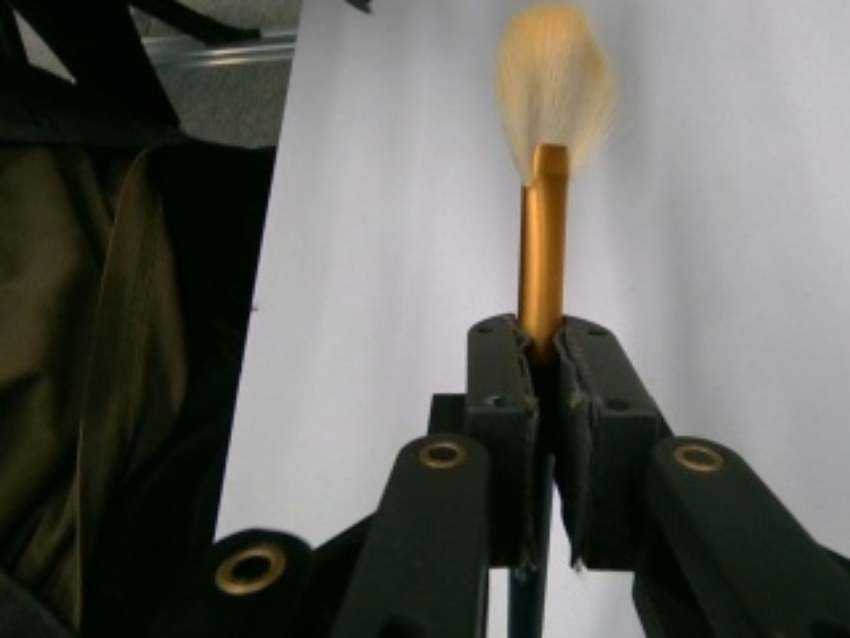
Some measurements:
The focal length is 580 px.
The brush handle length? About 37 mm
Please report the distance between the lens and the brush handle. About 95 mm
